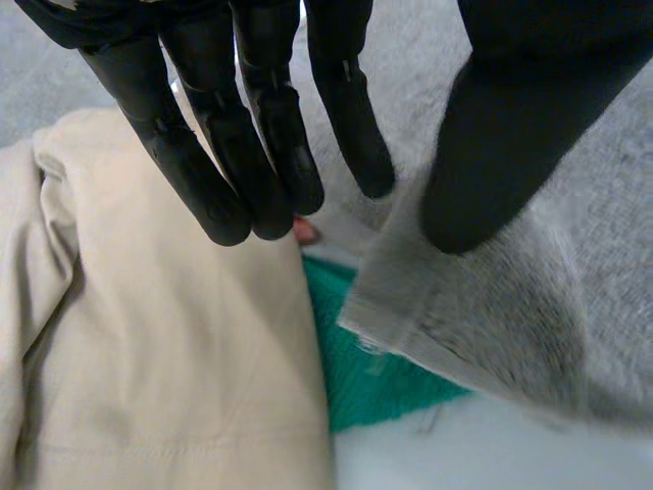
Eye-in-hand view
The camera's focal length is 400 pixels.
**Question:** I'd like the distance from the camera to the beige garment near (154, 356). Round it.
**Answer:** 18 centimetres

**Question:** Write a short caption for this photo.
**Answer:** Black robot hand above assorted fabrics

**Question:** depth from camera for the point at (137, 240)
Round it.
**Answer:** 20 centimetres

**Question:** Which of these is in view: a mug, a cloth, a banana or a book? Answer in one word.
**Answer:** Cloth

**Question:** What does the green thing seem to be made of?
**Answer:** It seems to be made of a soft, fuzzy fabric, like towelling.

